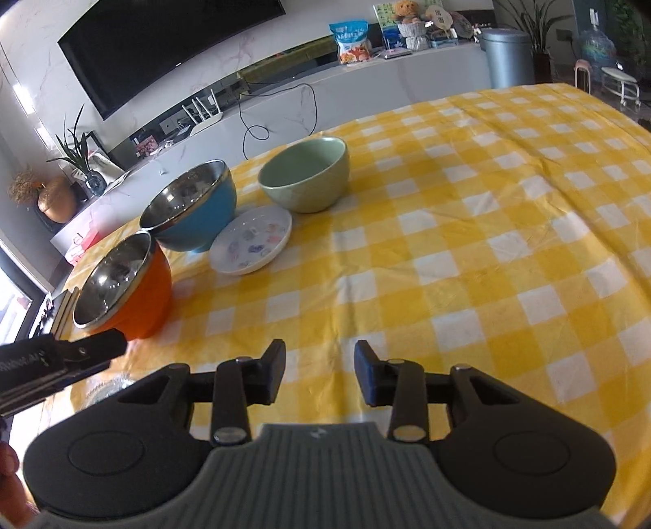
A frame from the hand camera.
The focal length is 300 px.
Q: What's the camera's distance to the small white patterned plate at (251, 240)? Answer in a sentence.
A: The small white patterned plate at (251, 240) has a depth from the camera of 0.318m.
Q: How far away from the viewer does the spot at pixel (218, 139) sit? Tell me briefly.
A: The depth at the spot at pixel (218, 139) is 1.394m.
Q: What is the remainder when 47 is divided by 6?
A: The remainder is 5.
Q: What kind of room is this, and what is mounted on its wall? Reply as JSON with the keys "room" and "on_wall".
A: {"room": "living room", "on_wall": "television"}
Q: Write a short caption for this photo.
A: A black gripper reaches over a table set with colourful bowls and a small plate in a living room.
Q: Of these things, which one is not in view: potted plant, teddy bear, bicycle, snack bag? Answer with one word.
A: Bicycle
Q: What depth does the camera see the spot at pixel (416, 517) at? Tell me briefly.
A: The depth of the spot at pixel (416, 517) is 0.034m.
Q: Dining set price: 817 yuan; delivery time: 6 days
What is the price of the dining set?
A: The dining set costs 817 yuan.
